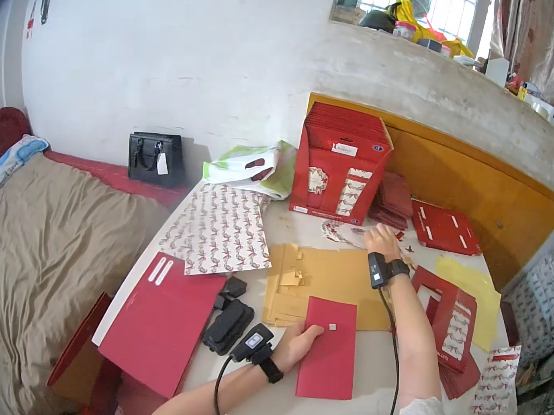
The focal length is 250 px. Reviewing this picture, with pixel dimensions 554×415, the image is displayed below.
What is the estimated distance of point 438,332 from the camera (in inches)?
14.30

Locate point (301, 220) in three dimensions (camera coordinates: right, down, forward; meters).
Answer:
(0.062, 0.033, 0.631)

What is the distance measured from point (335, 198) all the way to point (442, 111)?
0.446 metres

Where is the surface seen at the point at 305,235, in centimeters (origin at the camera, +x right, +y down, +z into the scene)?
(6.7, 6.8, 58.6)

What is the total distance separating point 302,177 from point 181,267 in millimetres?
335

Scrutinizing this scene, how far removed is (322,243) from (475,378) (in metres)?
0.487

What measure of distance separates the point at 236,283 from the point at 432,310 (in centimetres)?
41.9

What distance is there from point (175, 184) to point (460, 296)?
102.7cm

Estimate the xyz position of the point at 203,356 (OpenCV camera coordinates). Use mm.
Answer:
(-135, 251, 353)

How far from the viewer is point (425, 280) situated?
1.595ft

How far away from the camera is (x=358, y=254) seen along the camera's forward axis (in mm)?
551

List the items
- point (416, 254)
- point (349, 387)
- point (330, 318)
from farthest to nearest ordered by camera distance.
1. point (416, 254)
2. point (330, 318)
3. point (349, 387)

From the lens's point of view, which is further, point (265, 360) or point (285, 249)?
point (285, 249)

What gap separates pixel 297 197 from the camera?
61.1 centimetres

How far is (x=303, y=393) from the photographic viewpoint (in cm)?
29.0

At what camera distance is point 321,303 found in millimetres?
395

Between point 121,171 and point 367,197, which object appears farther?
point 121,171

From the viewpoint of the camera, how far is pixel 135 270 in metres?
0.458

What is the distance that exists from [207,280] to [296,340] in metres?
0.215

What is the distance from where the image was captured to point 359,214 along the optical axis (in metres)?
0.613

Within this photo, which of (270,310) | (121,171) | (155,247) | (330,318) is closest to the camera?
(330,318)

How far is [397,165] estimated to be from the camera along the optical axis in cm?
75.7

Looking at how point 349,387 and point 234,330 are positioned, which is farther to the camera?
point 234,330
